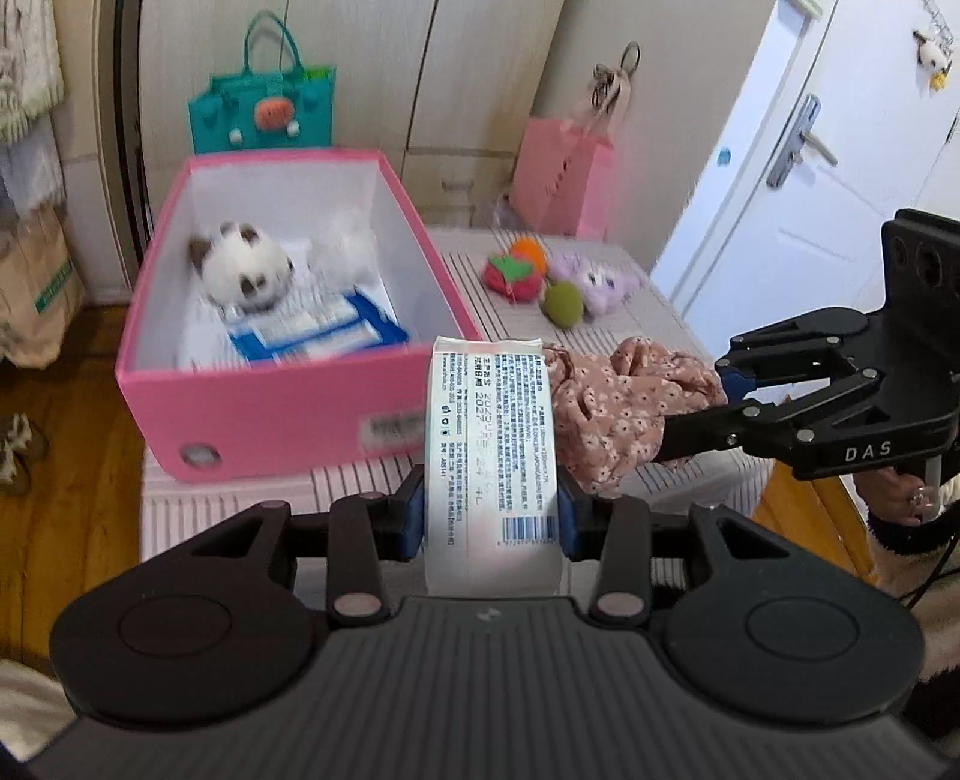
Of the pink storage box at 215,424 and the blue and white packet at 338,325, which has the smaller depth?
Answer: The pink storage box
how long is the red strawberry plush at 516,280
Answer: Around 0.063 m
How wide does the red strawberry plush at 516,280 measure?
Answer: Around 0.044 m
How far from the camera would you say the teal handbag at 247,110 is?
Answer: Around 0.669 m
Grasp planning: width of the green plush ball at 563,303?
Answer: Around 0.047 m
